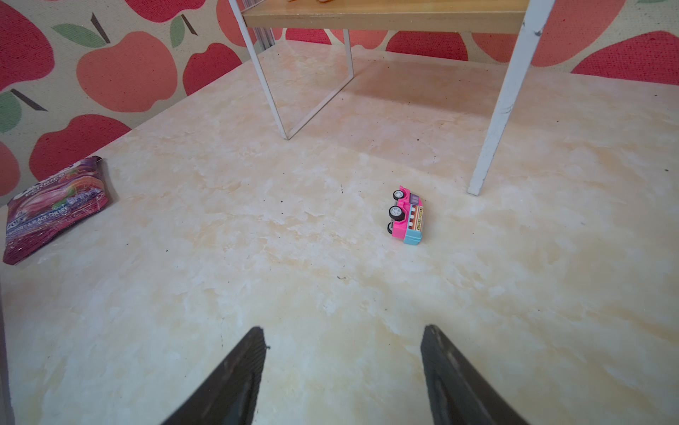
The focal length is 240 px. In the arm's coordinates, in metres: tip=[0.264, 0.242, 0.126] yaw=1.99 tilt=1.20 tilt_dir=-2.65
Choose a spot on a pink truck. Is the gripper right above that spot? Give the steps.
Pink truck: pixel (406, 213)
Spot straight below the gripper: (367, 384)
Offset right in the image ≈ 0.049 m
Offset up in the image ≈ 0.126 m
Image right, in the arm's axes = (cos(yaw), sin(yaw)) = (cos(1.99), sin(1.99)) = (-0.407, 0.913)
Image up, in the arm's axes = (-sin(yaw), cos(yaw)) = (-0.913, -0.407)
Move = offset right * image right + offset up * image up = 0.049 * (-0.407, 0.913) + 0.126 * (-0.913, -0.407) = (-0.135, -0.007) m
New position = tip + move = (0.264, 0.242) + (-0.135, -0.007) = (0.129, 0.235) m
Length of the move = sqrt((-0.135)^2 + (-0.007)^2) = 0.135 m
Lined up (within 0.02 m)? 0.135 >= 0.02, so no
